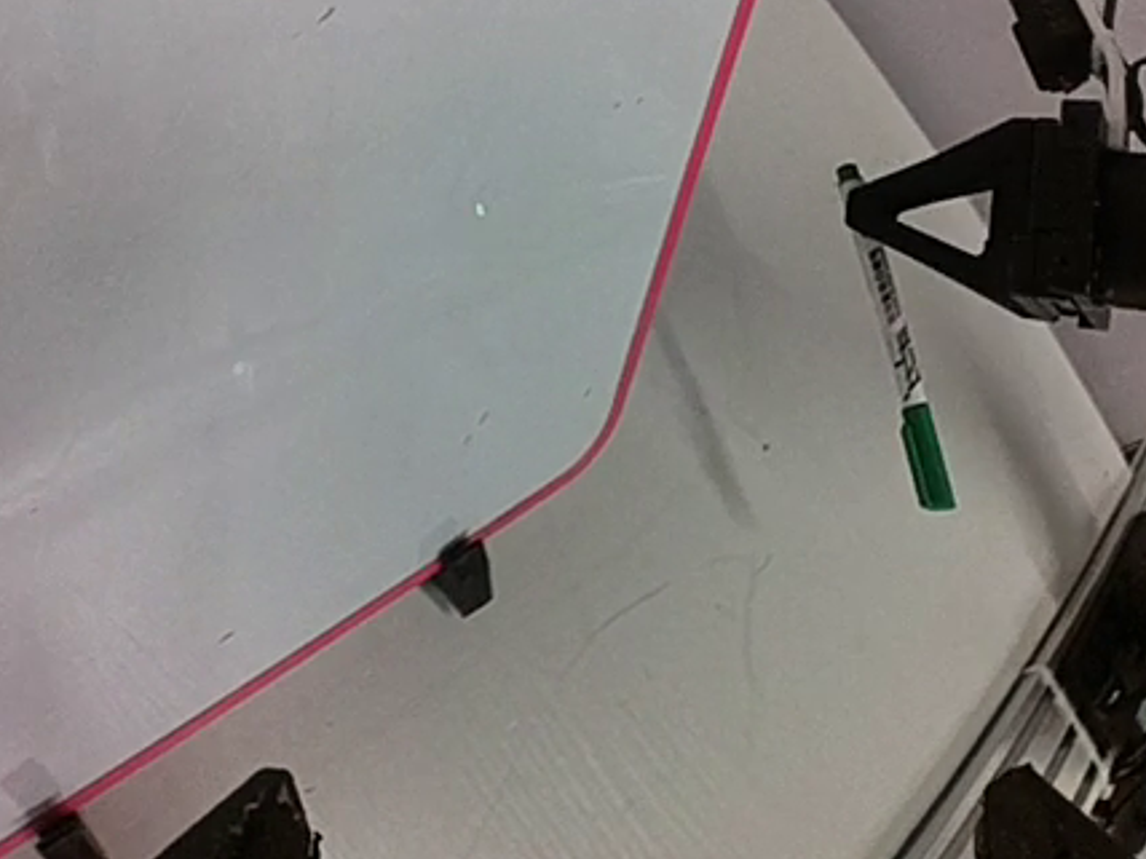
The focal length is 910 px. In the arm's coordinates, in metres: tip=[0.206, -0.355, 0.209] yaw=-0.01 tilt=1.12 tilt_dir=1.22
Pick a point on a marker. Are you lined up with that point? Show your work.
Marker: at (925, 453)
Spot straight below the gripper: (271, 823)
Offset right in the picture ≈ 0.193 m
Offset up in the picture ≈ 0.141 m
Picture right, in the arm's axes = (cos(yaw), sin(yaw)) = (cos(-0.01), sin(-0.01)) = (1.000, -0.010)
Picture up, in the arm's axes = (-sin(yaw), cos(yaw)) = (0.010, 1.000)
Move = offset right × picture right + offset up × picture up = 0.193 × (1.000, -0.010) + 0.141 × (0.010, 1.000) = (0.194, 0.139) m
Target = tip + move = (0.206, -0.355) + (0.194, 0.139) = (0.400, -0.216) m
Length of the move = √(0.194² + 0.139²) = 0.239 m
Lined up (within 0.02 m)? 0.239 ≥ 0.02, so no
